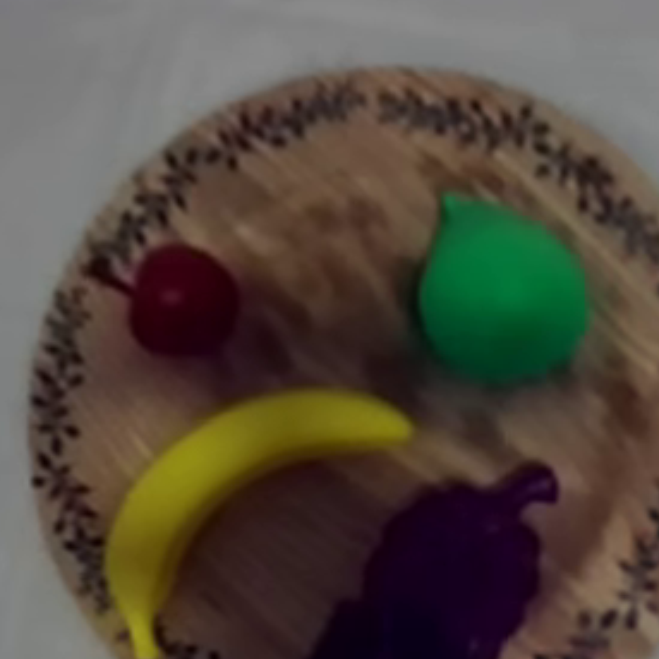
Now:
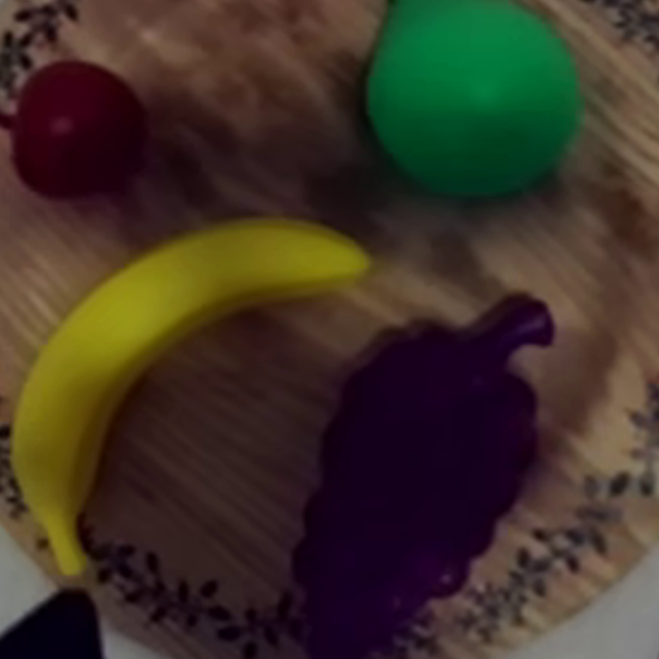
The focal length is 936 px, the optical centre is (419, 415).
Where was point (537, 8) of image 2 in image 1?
[560, 228]
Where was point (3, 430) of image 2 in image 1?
[97, 540]
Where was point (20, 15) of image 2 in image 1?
[137, 199]
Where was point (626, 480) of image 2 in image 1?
[614, 616]
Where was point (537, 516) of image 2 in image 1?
[538, 642]
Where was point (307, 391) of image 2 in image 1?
[355, 531]
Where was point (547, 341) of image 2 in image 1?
[553, 500]
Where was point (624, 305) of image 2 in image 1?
[618, 473]
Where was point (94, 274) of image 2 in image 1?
[185, 420]
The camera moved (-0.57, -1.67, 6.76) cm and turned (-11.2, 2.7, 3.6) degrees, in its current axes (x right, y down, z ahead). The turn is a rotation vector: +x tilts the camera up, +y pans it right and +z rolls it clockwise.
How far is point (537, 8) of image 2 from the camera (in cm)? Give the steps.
In image 1: (560, 228)
Lens distortion: too large to triangulate
Depth ≈ 29.0 cm
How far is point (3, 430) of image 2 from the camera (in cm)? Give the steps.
In image 1: (97, 540)
Lens distortion: too large to triangulate
Depth ≈ 31.1 cm
